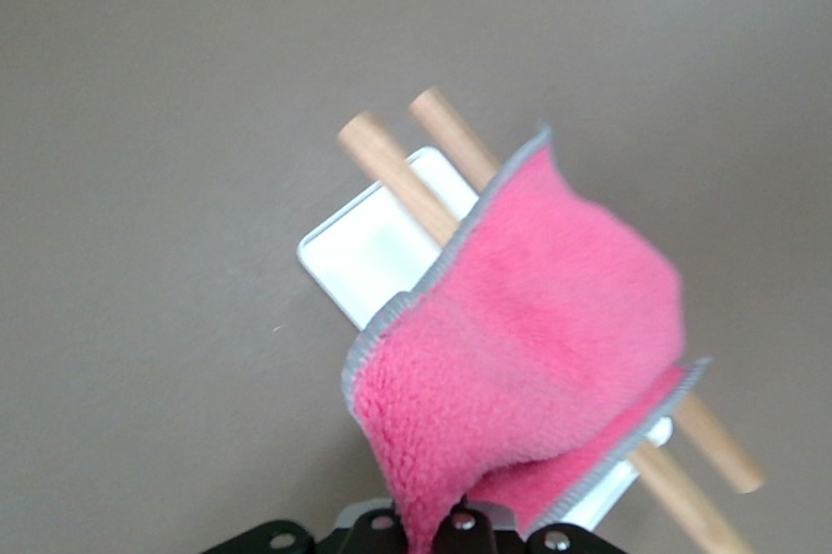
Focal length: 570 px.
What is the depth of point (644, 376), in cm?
18.5
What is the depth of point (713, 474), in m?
0.364
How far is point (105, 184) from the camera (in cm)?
30.0
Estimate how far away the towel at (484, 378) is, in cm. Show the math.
True size ≈ 7.7 cm
Edges: (407, 294), (586, 489)
Size in the image = √((586 − 407)² + (489 − 294)²) = 265 px
Distance from the camera = focal length × true size ÷ size in the image = 570 × 7.7 ÷ 265 = 16.6 cm
